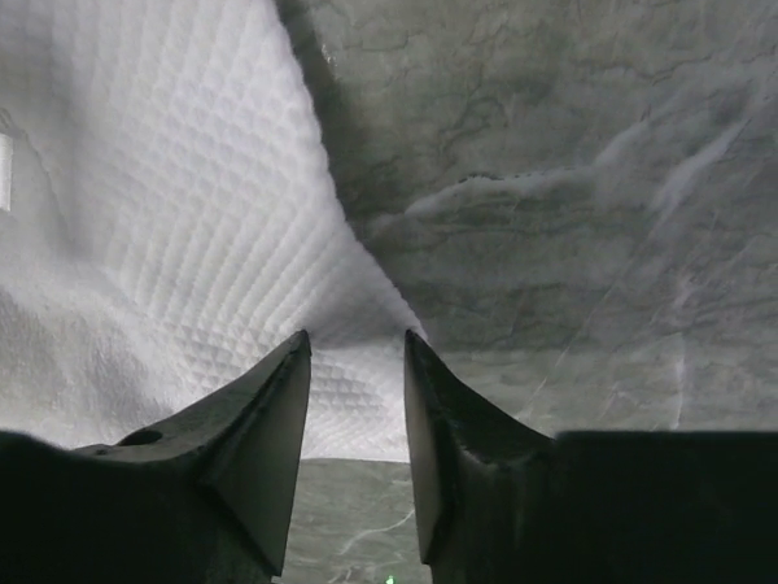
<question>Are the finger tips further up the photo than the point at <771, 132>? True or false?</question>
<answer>false</answer>
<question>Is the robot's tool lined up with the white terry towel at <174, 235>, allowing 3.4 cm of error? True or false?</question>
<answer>false</answer>
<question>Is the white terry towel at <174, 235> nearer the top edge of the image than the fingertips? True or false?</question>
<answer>true</answer>
